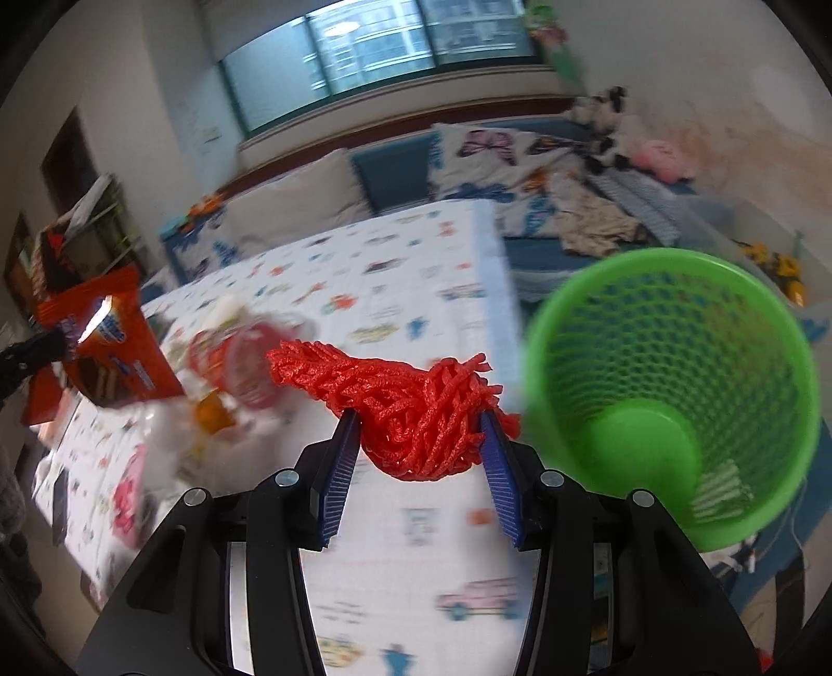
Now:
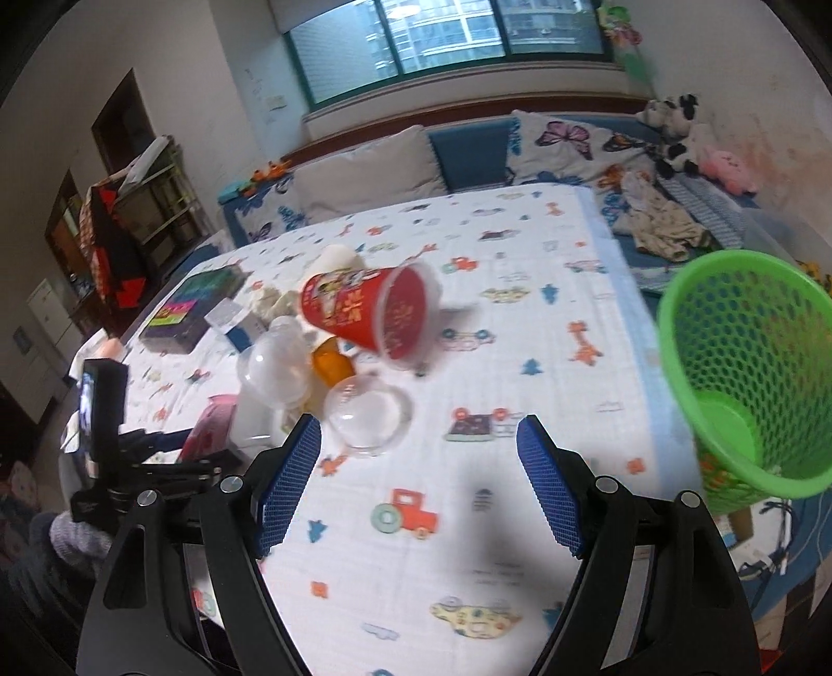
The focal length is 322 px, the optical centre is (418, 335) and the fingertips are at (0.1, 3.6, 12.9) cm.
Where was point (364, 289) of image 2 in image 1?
[224, 348]
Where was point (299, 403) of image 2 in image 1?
[191, 452]
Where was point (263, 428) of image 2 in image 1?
[161, 475]
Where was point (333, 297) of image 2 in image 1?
[205, 356]
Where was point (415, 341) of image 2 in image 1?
[282, 390]
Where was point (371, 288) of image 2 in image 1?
[228, 347]
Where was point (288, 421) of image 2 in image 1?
[181, 469]
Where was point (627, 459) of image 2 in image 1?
[469, 509]
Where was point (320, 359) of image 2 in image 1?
[201, 413]
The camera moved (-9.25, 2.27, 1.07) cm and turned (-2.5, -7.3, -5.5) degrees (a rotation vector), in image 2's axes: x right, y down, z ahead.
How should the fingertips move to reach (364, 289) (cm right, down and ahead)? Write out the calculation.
Same point in image 1: (224, 348)
Lens distortion: too large to triangulate
Estimated depth ≈ 24.3 cm
Right of the camera = (x − centre x) × depth ÷ focal length = (364 − 418) × 24.3 ÷ 322 = -4.1 cm
Down from the camera = (y − centre y) × depth ÷ focal length = (289 − 335) × 24.3 ÷ 322 = -3.5 cm
Offset = (right, down, depth) − fingertips = (-4.1, -3.5, 24.3) − (0.1, 3.6, 12.9) = (-4.2, -7.1, 11.4) cm
Between the fingers? no
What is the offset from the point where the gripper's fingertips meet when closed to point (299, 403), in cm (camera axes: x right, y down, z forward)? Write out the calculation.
Same point in image 1: (191, 452)
Lens distortion: too large to triangulate
Estimated depth ≈ 24.7 cm
Right of the camera ≈ -9.7 cm
Down from the camera ≈ 5.6 cm
Offset = (right, down, depth) − fingertips = (-9.7, 5.6, 24.7) − (0.1, 3.6, 12.9) = (-9.8, 2.0, 11.8) cm
Between the fingers? no
